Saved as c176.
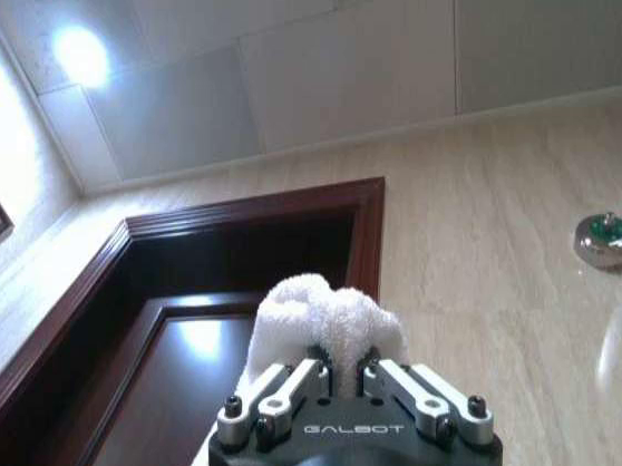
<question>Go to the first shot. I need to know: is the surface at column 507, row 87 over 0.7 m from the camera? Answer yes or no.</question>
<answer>yes</answer>
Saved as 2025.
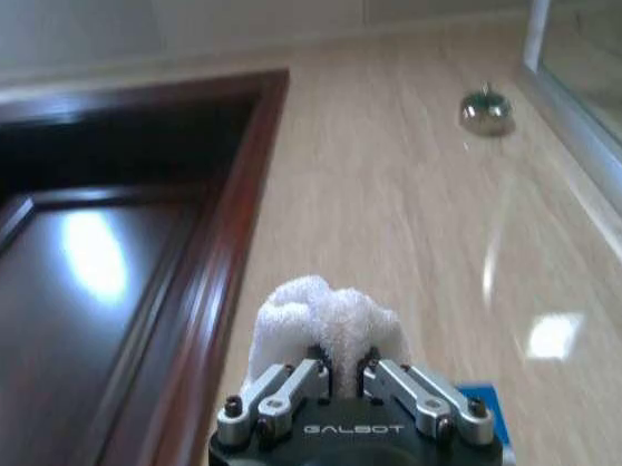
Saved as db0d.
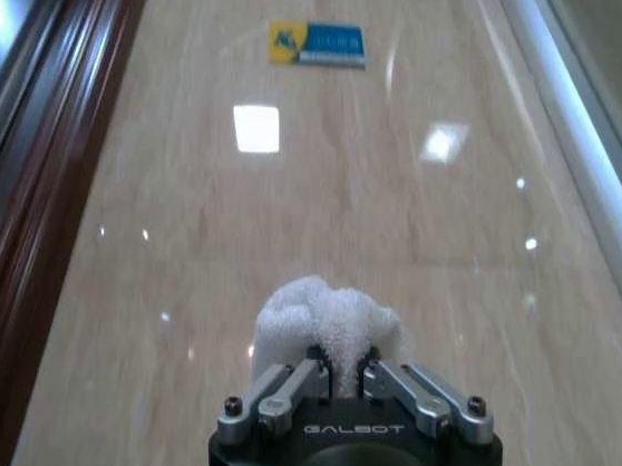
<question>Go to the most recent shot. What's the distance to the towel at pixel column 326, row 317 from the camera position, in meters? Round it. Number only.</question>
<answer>0.19</answer>
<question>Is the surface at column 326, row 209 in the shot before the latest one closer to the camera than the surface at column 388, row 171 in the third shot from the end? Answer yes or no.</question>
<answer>yes</answer>
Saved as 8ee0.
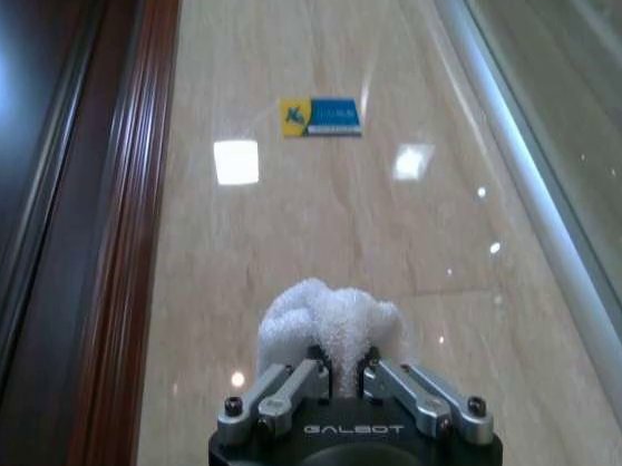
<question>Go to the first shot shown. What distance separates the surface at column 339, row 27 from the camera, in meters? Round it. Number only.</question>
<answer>1.03</answer>
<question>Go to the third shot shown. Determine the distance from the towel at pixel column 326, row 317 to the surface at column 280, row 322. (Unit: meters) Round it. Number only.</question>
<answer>0.03</answer>
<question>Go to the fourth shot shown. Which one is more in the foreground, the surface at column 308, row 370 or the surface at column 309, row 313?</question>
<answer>surface at column 308, row 370</answer>
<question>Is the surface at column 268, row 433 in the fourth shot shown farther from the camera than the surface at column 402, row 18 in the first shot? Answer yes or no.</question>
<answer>no</answer>
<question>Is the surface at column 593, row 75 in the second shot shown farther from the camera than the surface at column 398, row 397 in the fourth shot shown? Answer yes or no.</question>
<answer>yes</answer>
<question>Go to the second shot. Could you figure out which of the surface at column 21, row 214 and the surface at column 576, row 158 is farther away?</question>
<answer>surface at column 21, row 214</answer>
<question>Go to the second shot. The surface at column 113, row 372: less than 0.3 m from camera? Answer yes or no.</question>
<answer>no</answer>
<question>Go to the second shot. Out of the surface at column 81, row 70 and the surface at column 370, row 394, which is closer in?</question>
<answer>surface at column 370, row 394</answer>
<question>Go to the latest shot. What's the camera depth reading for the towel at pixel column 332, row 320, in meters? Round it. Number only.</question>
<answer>0.19</answer>
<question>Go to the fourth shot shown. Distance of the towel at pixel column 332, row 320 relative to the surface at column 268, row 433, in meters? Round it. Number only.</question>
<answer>0.07</answer>
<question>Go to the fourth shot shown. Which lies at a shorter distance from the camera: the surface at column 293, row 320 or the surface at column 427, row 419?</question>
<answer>surface at column 427, row 419</answer>
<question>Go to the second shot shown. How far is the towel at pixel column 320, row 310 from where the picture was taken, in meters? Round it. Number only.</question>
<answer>0.20</answer>
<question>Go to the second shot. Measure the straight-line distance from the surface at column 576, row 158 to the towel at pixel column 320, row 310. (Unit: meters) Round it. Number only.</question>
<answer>0.57</answer>
